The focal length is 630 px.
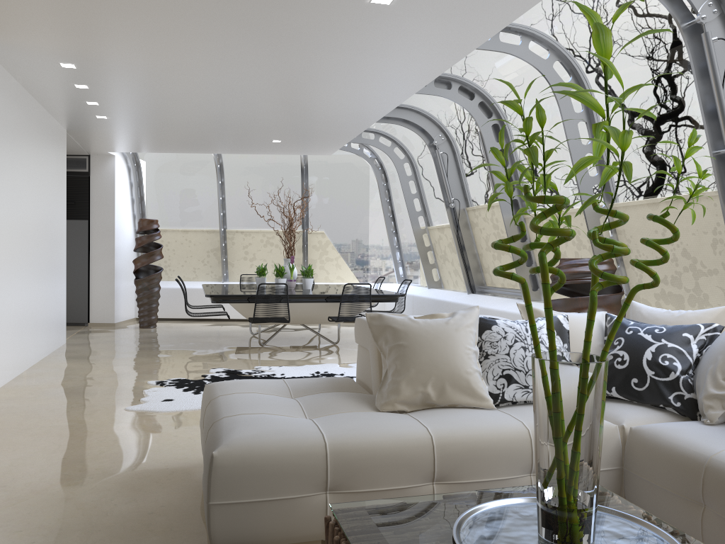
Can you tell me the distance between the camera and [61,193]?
8.25 meters

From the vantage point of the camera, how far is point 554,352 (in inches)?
65.4

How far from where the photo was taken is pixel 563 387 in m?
1.64

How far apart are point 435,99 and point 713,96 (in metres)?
4.04

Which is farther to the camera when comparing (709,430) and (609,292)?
(609,292)

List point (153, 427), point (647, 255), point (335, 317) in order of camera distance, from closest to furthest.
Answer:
point (153, 427) → point (647, 255) → point (335, 317)

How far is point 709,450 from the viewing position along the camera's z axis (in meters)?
2.47

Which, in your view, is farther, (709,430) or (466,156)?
(466,156)

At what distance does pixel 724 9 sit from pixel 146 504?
4.58 m

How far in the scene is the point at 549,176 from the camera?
169 cm

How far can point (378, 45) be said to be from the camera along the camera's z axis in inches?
197

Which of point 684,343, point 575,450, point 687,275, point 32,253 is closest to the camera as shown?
point 575,450

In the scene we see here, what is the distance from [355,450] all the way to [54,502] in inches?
63.0

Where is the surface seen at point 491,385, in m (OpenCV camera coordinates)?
(0.64, 0.57, 3.13)

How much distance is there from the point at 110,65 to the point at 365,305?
3.74 meters

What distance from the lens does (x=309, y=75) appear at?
19.2ft

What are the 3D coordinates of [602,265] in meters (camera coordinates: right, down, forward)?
(1.85, -0.05, 4.85)

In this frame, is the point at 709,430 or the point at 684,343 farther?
the point at 684,343

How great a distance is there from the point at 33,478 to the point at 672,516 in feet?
10.3

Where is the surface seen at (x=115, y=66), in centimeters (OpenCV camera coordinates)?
(-222, -184, 563)

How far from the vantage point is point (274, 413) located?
2934 mm

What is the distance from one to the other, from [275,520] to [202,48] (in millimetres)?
3982

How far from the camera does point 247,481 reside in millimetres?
2421
